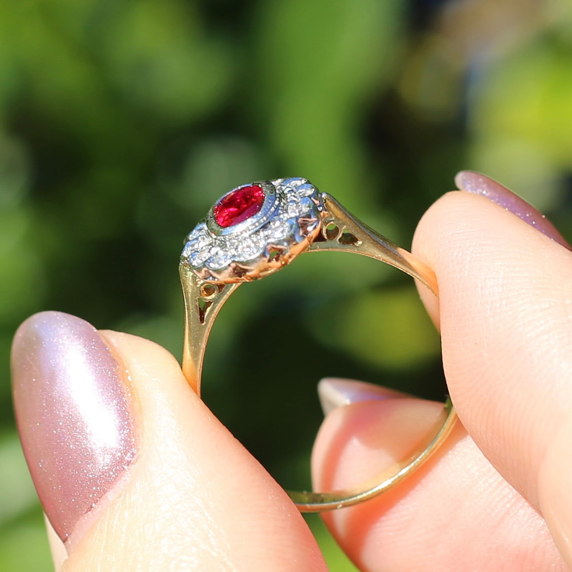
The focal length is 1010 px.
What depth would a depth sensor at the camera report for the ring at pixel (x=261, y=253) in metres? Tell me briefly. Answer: Roughly 0.064 metres from the viewpoint.
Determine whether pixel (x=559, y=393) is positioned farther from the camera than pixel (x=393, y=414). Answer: nope
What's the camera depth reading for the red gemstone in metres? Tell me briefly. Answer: About 0.067 metres from the camera.
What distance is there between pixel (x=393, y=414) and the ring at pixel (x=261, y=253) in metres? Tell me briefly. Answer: About 0.025 metres.
